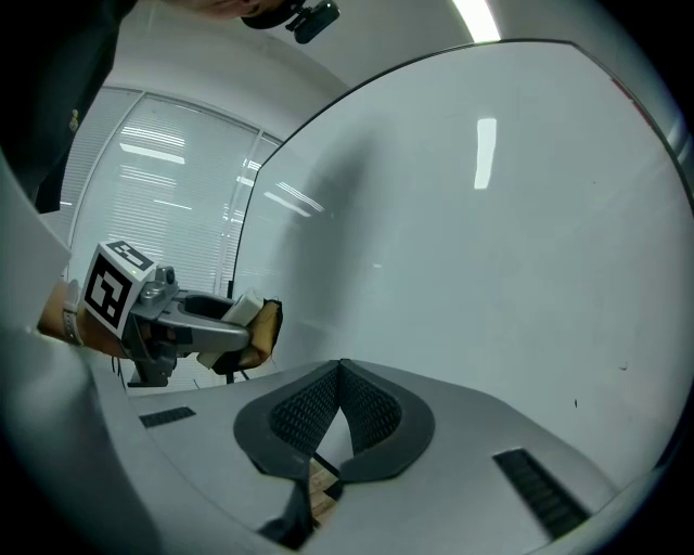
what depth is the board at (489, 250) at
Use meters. 0.129
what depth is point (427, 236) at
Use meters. 0.175
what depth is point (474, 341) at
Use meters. 0.127
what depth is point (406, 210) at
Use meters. 0.198
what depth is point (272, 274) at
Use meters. 0.417
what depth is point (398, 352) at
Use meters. 0.176
